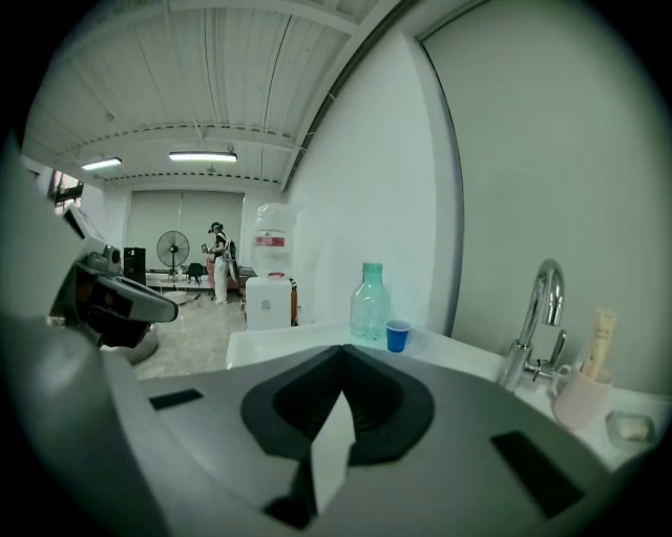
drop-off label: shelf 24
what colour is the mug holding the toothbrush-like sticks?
the mug is pale pink.
What's the range from the camera to the point at x=383, y=277?
613 mm
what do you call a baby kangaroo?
a baby kangaroo is called a joey.
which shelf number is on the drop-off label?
the drop-off label says shelf 24.
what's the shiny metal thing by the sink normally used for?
running water for washing
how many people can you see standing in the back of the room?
just one
Camera-to-point at x=299, y=176 range?
2429 mm
